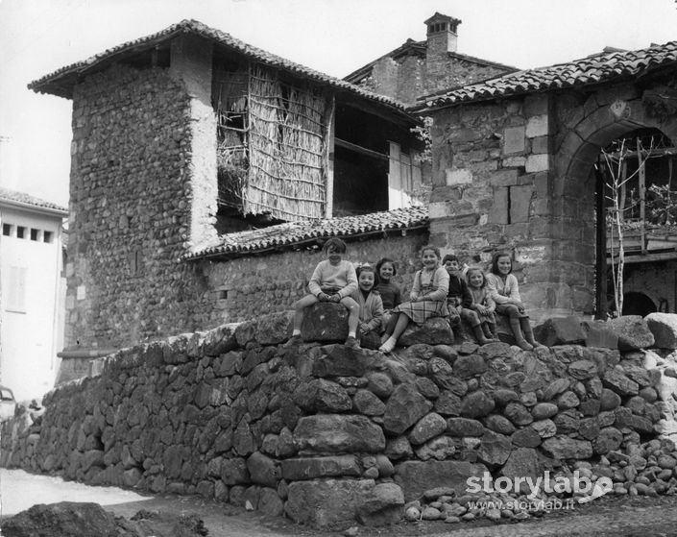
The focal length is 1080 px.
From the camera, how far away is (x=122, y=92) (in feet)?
69.6

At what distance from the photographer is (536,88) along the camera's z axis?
14.4 metres

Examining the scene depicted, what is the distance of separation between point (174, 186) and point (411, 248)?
5736mm

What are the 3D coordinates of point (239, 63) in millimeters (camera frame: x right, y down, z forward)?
(-1897, -3923, 20641)

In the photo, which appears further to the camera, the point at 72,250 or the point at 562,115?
the point at 72,250

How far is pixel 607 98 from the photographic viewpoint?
14305mm

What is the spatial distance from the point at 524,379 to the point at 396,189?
52.2 ft

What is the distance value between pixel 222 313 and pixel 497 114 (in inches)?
249

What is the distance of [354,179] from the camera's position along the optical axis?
24.8 m

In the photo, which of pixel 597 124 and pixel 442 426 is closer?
pixel 442 426

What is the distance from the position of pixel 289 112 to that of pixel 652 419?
13.3 metres

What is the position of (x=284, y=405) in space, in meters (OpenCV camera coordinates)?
(-0.42, 1.07, 8.41)

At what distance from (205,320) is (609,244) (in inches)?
402

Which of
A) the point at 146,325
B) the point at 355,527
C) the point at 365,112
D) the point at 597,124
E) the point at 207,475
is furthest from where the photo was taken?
the point at 365,112

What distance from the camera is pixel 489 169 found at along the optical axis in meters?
15.0

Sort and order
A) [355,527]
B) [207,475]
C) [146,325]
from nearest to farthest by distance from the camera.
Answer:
[355,527]
[207,475]
[146,325]

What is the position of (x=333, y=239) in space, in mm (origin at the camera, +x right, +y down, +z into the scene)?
(-39, -235, 8766)

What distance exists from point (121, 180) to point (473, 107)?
848cm

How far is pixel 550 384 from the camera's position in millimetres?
8977

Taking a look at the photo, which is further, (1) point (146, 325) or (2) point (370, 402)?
(1) point (146, 325)

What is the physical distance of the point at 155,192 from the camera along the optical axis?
20266mm

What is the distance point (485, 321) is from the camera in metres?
8.89

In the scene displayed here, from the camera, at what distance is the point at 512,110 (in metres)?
15.0
